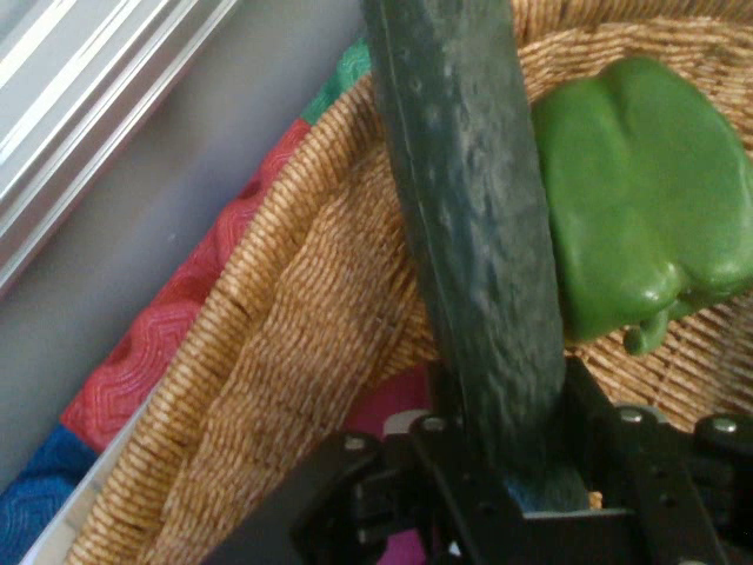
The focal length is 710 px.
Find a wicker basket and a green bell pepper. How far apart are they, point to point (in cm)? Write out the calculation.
Wicker basket: pixel (312, 314), depth ~ 23.8 cm
Green bell pepper: pixel (647, 170), depth ~ 20.2 cm
Offset across the image ~ 10.7 cm
Depth offset = 23.8 - 20.2 = 3.6 cm
Distance = sqrt(offset across the image**2 + depth offset**2) = sqrt(10.7**2 + 3.6**2) = 11.3 cm
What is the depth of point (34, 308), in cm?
51.0
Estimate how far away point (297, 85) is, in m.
0.656
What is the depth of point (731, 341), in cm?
25.1
